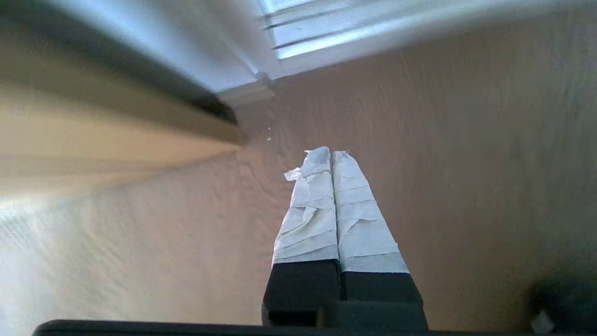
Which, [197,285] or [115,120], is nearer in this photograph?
[115,120]

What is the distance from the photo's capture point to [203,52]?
0.427 metres

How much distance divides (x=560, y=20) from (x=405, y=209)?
47.0cm

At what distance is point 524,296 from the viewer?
583 millimetres

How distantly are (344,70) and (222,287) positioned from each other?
530mm

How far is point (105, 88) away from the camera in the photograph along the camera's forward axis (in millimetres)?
256

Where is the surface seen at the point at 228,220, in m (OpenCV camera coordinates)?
(-0.153, 0.105, 0.650)

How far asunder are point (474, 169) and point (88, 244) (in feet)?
2.795

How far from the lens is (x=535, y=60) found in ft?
1.911

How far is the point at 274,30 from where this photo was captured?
567 millimetres

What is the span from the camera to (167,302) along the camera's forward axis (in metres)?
0.666

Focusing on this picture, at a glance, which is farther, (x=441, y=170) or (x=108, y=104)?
(x=441, y=170)

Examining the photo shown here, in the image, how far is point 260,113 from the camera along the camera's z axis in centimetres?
64.2

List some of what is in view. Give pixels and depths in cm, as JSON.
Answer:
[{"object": "tan wooden panel", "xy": [93, 144], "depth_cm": 32.3}]

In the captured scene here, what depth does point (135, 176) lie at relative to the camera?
0.624 metres

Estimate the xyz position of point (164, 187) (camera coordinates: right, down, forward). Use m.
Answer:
(-0.298, 0.034, 0.665)

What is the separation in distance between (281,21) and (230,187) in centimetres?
34.7
